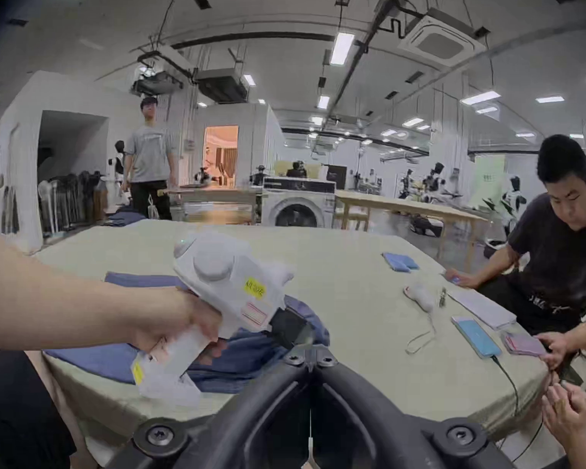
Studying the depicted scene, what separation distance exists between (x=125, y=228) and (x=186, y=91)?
6.096 meters

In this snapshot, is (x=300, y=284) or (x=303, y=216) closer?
(x=300, y=284)

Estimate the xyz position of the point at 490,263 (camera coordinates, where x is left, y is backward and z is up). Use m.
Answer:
(-0.800, -0.630, -0.103)

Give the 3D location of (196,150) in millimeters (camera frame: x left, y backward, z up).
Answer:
(3030, -6117, 2661)

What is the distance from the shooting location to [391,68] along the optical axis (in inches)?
211.98

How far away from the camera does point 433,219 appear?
3.867 metres

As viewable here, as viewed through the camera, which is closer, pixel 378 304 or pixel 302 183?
pixel 378 304

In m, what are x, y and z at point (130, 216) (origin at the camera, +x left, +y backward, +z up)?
(1.090, -1.198, 0.143)

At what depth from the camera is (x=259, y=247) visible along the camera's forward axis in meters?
0.894

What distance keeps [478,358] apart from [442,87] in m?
7.670

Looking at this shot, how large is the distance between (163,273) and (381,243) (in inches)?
39.29

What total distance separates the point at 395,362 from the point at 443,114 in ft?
24.311

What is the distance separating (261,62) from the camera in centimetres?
601.9

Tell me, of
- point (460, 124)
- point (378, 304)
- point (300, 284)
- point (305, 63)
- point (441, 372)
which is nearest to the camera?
point (441, 372)

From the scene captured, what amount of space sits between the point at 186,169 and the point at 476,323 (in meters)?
7.059

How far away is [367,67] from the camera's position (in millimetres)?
5673

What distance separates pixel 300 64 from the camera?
20.155 ft

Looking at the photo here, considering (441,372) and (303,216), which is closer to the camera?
(441,372)

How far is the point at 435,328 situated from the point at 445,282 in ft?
1.116

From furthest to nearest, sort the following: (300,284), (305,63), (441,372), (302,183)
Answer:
(305,63), (302,183), (300,284), (441,372)

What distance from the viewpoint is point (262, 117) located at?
5955 mm

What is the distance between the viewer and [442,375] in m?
0.269

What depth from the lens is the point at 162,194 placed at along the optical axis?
175.1 cm
